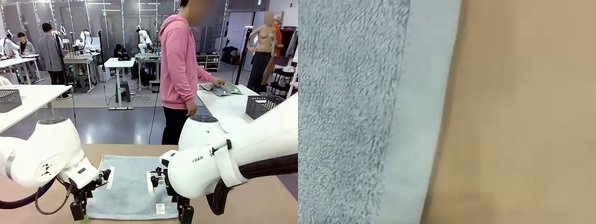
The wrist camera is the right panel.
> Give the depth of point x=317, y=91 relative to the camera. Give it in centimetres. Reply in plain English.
Somewhere near 14.6 cm.
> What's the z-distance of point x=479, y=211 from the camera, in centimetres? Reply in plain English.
16.5 cm.
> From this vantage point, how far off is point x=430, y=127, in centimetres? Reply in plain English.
15.5 cm, roughly.
